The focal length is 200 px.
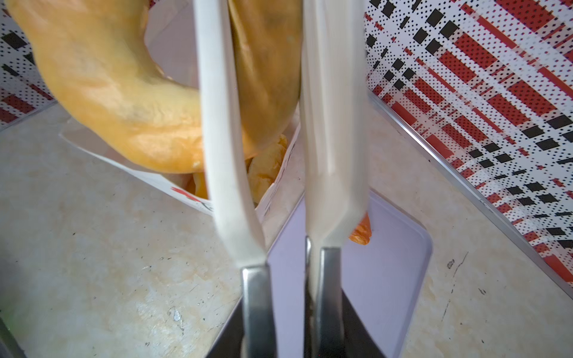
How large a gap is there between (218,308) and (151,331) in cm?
9.7

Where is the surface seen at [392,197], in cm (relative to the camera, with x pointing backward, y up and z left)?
(-42.1, -4.4, -21.3)

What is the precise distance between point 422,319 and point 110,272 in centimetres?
52.8

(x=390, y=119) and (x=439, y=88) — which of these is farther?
(x=390, y=119)

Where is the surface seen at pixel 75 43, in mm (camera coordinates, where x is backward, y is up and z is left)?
(-66, 40, 71)

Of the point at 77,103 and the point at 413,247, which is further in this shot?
the point at 413,247

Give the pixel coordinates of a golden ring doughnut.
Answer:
(124, 108)

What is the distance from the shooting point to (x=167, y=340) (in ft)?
0.976

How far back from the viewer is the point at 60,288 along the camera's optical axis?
29.5 cm

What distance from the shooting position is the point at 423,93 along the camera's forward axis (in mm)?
447

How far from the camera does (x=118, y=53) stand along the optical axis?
2.73 inches

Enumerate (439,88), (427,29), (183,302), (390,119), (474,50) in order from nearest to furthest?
1. (183,302)
2. (474,50)
3. (427,29)
4. (439,88)
5. (390,119)

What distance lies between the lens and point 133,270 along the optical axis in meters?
0.315

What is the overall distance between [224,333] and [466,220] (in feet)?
1.802

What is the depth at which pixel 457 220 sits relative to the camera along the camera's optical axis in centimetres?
43.1

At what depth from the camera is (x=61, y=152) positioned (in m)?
0.346

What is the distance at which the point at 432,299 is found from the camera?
37.4 centimetres

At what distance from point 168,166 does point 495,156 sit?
23.43 inches
